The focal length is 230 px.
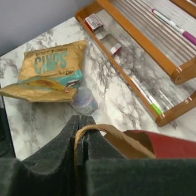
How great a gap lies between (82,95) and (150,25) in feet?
0.727

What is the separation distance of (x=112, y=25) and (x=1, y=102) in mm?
428

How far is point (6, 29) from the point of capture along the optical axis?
79.3cm

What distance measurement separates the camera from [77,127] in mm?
117

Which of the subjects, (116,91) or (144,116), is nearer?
(144,116)

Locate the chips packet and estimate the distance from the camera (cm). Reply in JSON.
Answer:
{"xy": [50, 64], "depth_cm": 66.7}

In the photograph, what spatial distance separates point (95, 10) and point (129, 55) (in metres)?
0.247

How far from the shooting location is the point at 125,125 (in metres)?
0.545

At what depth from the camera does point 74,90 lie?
0.561 m

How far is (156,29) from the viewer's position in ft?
1.526

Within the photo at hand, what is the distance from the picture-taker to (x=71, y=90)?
1.866 feet

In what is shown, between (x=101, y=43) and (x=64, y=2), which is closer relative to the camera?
(x=101, y=43)

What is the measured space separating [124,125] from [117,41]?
0.877 feet

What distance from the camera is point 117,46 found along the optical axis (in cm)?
65.3

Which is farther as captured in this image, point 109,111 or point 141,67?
point 141,67

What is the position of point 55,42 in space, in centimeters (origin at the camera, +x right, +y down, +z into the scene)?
(-14.6, -19.1, 77.2)

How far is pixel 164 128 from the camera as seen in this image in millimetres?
517

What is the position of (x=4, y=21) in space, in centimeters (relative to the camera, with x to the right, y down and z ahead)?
(-32.4, -26.5, 76.8)

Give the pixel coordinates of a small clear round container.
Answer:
(83,100)
